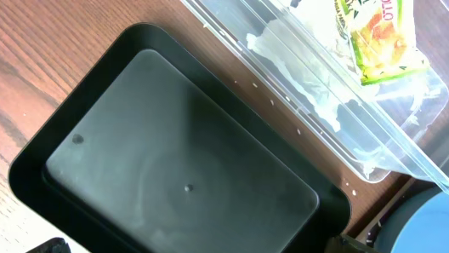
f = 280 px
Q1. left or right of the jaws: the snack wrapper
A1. Right, judging by the image.

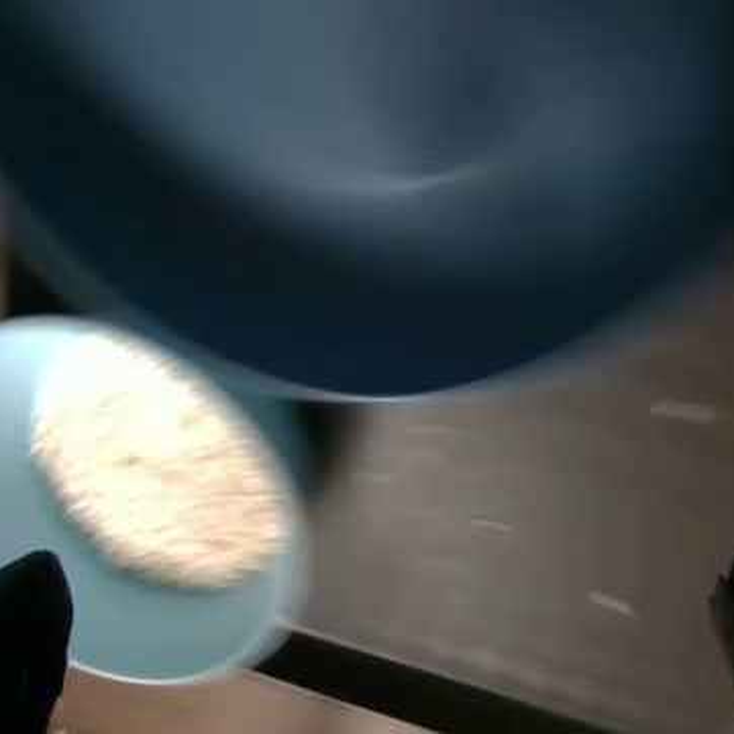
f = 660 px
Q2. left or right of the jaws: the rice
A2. Left, judging by the image.

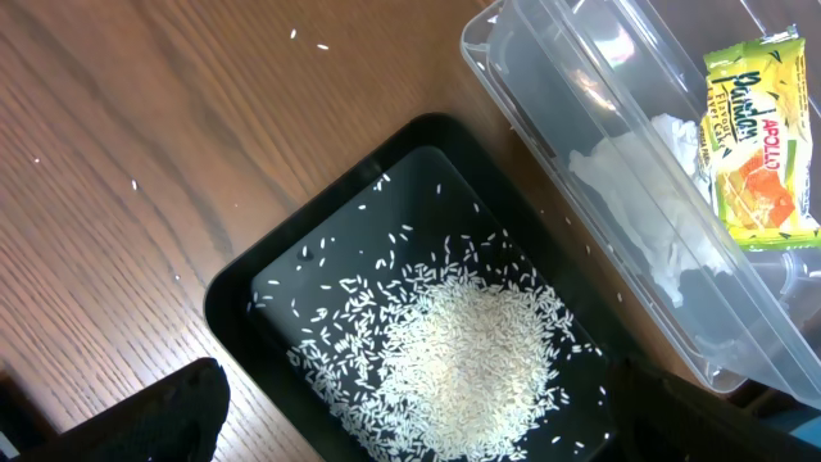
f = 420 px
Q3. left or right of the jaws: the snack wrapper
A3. Right, judging by the image.

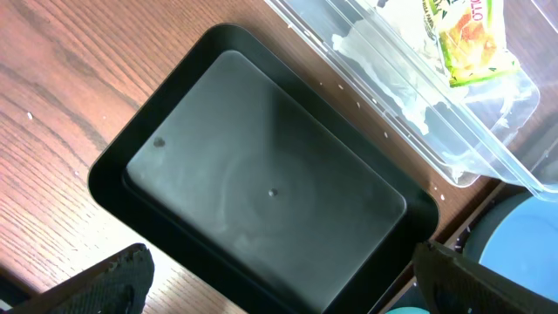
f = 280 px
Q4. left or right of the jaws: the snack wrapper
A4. Right, judging by the image.

